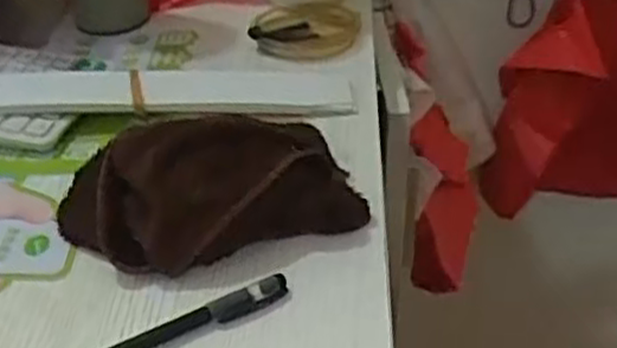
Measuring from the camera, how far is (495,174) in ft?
3.599

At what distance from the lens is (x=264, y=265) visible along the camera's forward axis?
44.0 cm

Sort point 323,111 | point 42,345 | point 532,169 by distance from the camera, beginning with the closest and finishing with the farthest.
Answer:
point 42,345, point 323,111, point 532,169

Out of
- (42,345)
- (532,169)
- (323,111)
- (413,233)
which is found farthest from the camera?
(532,169)

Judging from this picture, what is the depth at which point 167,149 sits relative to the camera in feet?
1.434

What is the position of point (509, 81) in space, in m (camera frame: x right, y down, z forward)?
(0.227, -0.105, 0.983)

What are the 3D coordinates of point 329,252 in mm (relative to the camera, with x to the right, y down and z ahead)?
(11, 42, 451)

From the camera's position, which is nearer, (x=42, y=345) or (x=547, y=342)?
(x=42, y=345)

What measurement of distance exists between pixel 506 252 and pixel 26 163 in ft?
2.663

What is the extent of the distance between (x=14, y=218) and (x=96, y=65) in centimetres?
16.5

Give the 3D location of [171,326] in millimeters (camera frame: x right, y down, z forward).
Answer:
(-66, 74, 396)

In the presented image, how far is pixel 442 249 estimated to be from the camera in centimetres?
95.0

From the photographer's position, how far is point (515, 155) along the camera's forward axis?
1076 millimetres

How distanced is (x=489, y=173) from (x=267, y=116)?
581 millimetres

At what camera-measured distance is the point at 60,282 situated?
1.414 ft

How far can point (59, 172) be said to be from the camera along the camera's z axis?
513 millimetres

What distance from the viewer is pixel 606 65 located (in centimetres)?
104.5

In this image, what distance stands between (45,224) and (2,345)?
90 mm

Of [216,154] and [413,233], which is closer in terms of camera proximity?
[216,154]

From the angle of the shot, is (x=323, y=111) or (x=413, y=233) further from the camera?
(x=413, y=233)

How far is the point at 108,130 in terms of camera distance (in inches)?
21.68

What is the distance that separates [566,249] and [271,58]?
72.0 centimetres

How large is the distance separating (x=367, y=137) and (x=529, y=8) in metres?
0.777
